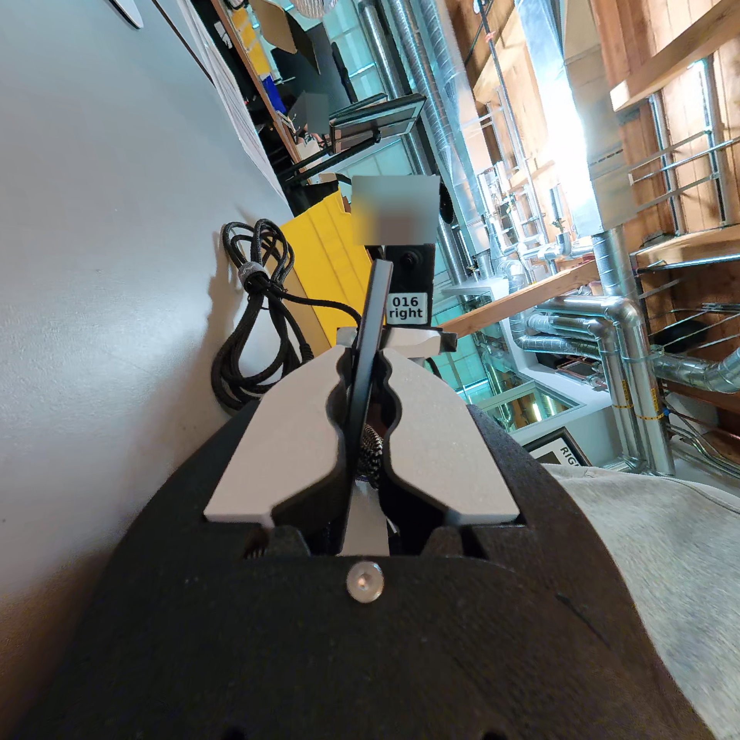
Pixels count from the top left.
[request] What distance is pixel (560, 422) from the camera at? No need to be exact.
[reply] ~308 centimeters.
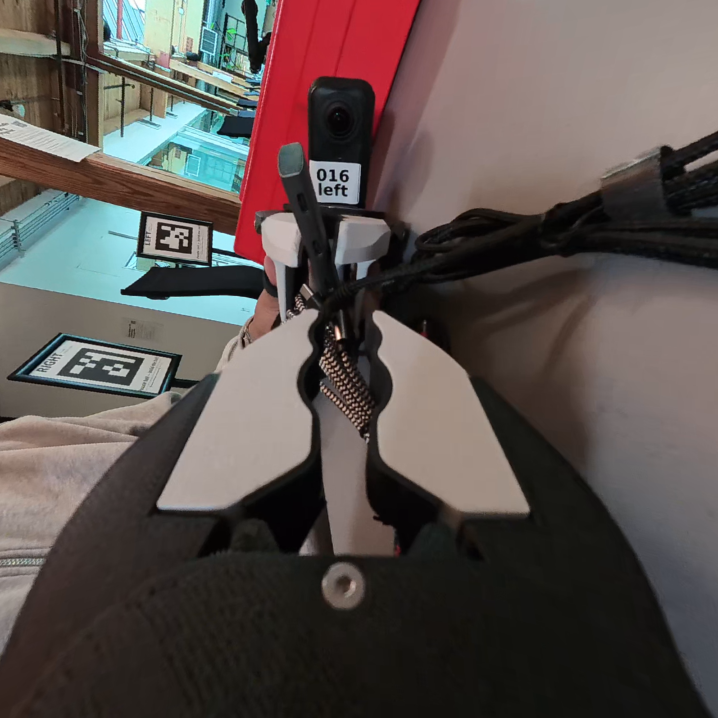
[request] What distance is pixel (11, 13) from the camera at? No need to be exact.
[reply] ~349 centimeters.
